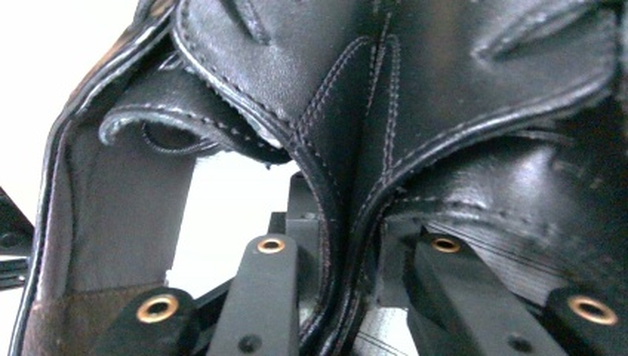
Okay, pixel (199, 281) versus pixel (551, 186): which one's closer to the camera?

pixel (551, 186)

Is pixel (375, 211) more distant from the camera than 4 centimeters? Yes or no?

yes

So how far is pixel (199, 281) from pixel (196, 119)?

13.7 centimeters

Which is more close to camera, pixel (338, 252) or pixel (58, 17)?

pixel (338, 252)

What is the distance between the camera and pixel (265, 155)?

8.2 centimeters

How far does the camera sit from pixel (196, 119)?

7.2 centimeters

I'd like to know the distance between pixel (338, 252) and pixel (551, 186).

5.0 centimeters

